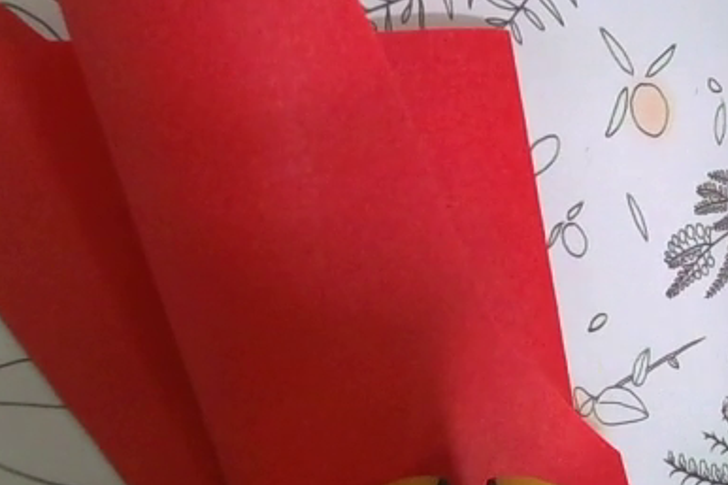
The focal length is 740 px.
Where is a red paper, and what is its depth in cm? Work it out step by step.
Position in the image: (353, 359)
Edge pixels: (187, 363), (450, 216)
Size in pixels = sqrt((450 - 187)**2 + (363 - 216)**2) = 301 px
Real size ~ 3.5 cm
Depth = focal length * real size / size in pixels = 740 * 3.5 / 301 = 8.6 cm
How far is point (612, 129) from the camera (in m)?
0.119
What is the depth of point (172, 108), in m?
0.075
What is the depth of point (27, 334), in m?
0.072
